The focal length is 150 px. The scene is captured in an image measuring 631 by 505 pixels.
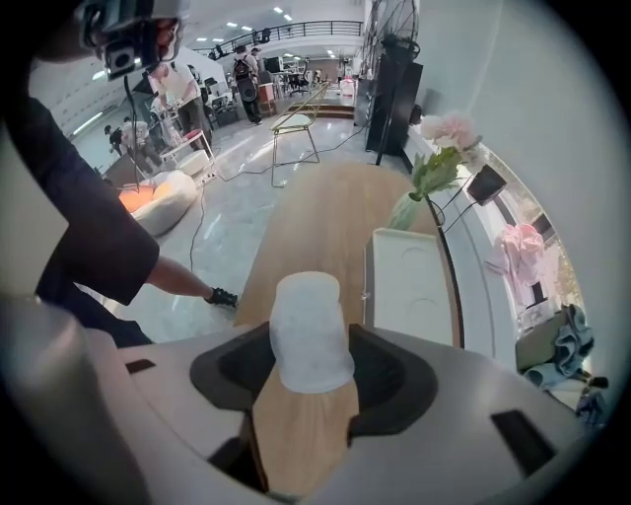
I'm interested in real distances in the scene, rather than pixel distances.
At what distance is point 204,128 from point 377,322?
2.940 metres

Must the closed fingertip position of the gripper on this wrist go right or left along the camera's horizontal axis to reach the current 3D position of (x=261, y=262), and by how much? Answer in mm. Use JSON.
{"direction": "left", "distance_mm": 122}

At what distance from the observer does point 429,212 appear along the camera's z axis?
0.411 m

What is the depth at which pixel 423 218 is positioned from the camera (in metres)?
0.399

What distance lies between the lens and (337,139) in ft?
5.830

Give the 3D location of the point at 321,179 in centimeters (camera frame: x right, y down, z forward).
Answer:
(3.0, -26.2, 51.6)

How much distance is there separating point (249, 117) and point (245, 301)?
12.402ft

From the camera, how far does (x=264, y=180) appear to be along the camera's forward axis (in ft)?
4.265

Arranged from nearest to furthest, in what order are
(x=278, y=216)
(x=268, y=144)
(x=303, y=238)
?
1. (x=303, y=238)
2. (x=278, y=216)
3. (x=268, y=144)

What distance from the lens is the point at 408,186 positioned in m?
0.480

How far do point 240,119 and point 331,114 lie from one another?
7.863 ft

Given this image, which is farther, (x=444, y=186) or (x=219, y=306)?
(x=219, y=306)

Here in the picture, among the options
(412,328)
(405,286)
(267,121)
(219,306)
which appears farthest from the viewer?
(267,121)

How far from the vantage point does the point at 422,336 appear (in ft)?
0.599

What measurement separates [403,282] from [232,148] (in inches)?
106.01

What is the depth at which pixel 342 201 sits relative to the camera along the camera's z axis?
1.466 feet

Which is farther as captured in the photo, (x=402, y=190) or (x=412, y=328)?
(x=402, y=190)

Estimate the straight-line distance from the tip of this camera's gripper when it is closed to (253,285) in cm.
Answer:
26.0

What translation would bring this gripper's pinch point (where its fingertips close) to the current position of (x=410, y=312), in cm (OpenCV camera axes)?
(16.3, 4.7, 9.9)

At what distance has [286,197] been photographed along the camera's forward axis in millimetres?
474

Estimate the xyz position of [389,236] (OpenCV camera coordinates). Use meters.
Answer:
(0.151, -0.028, 0.276)

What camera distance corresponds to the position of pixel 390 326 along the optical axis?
0.657 ft

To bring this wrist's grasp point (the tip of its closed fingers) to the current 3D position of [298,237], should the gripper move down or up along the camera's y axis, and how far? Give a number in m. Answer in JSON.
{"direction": "up", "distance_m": 0.087}

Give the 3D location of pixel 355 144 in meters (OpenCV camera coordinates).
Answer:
(0.546, -1.390, 1.682)

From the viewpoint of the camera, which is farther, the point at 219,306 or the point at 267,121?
the point at 267,121

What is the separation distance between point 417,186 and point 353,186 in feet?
0.870

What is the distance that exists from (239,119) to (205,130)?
80.94 inches
